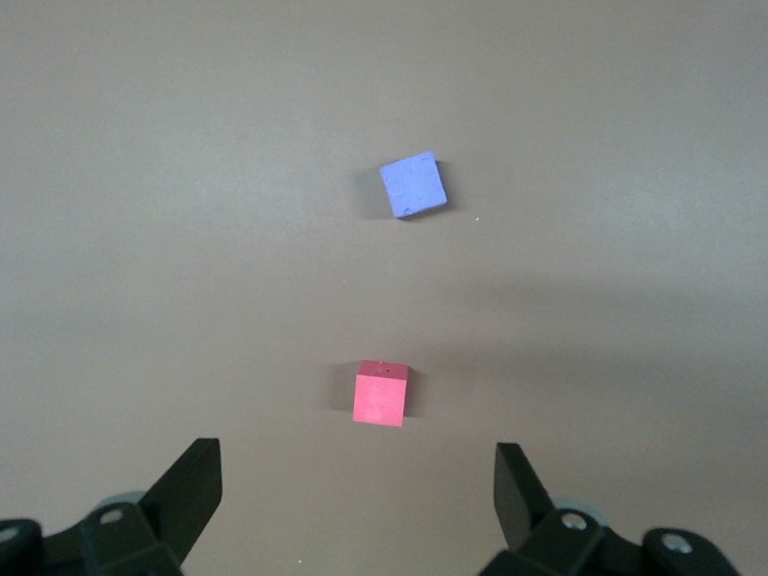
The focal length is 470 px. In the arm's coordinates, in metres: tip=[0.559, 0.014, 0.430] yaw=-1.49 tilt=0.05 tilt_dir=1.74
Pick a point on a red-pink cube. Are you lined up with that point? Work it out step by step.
Red-pink cube: pixel (379, 395)
Where the gripper would land: (397, 310)
Offset right in the picture ≈ -0.021 m
Offset up in the picture ≈ -0.095 m
Picture right, in the arm's axes = (cos(yaw), sin(yaw)) = (cos(-1.49), sin(-1.49)) = (0.081, -0.997)
Picture up, in the arm's axes = (-sin(yaw), cos(yaw)) = (0.997, 0.081)
Move = offset right × picture right + offset up × picture up = -0.021 × (0.081, -0.997) + (-0.095) × (0.997, 0.081) = (-0.096, 0.013) m
New position = tip + move = (0.559, 0.014) + (-0.096, 0.013) = (0.463, 0.027) m
Length of the move = √((-0.096)² + 0.013²) = 0.097 m
Lined up (within 0.02 m)? 0.097 ≥ 0.02, so no
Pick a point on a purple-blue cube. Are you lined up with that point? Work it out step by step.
Purple-blue cube: pixel (413, 185)
Where the gripper would land: (397, 310)
Offset right in the picture ≈ 0.022 m
Offset up in the picture ≈ 0.148 m
Picture right, in the arm's axes = (cos(yaw), sin(yaw)) = (cos(-1.49), sin(-1.49)) = (0.081, -0.997)
Picture up, in the arm's axes = (-sin(yaw), cos(yaw)) = (0.997, 0.081)
Move = offset right × picture right + offset up × picture up = 0.022 × (0.081, -0.997) + 0.148 × (0.997, 0.081) = (0.149, -0.010) m
New position = tip + move = (0.559, 0.014) + (0.149, -0.010) = (0.708, 0.004) m
Length of the move = √(0.149² + (-0.010)²) = 0.149 m
Lined up (within 0.02 m)? 0.149 ≥ 0.02, so no
